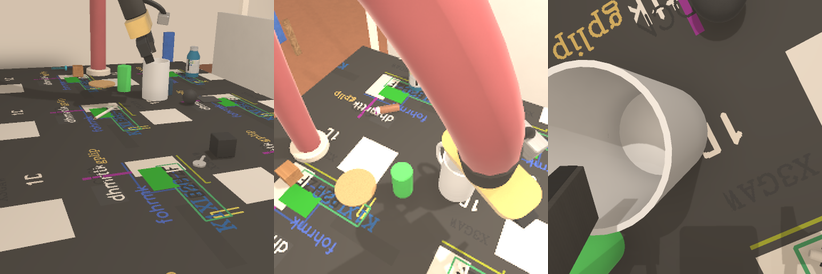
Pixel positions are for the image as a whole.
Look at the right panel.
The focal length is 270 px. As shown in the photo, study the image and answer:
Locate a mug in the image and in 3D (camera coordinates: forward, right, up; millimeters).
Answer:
(605, 136), at (215, -61, 0)

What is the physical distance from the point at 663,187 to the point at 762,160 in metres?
0.123

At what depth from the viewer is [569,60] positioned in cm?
24.7

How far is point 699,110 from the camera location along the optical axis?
208 millimetres

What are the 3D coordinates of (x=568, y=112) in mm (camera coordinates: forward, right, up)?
(165, -68, 14)

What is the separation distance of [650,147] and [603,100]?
0.060m

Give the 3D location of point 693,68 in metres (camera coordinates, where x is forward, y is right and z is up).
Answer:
(0.223, 0.007, 0.057)

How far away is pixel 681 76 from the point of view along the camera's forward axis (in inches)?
8.89

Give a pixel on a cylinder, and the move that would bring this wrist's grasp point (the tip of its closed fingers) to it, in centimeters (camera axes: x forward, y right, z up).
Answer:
(600, 254), offset (12.3, -7.7, -7.2)

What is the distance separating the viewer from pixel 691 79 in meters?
0.224

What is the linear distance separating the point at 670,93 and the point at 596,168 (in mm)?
79

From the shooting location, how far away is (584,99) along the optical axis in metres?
0.170

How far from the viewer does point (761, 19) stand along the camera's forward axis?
208mm

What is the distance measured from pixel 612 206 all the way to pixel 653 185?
4.6 centimetres

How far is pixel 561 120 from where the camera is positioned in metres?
0.163

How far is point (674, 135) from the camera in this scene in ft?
0.402
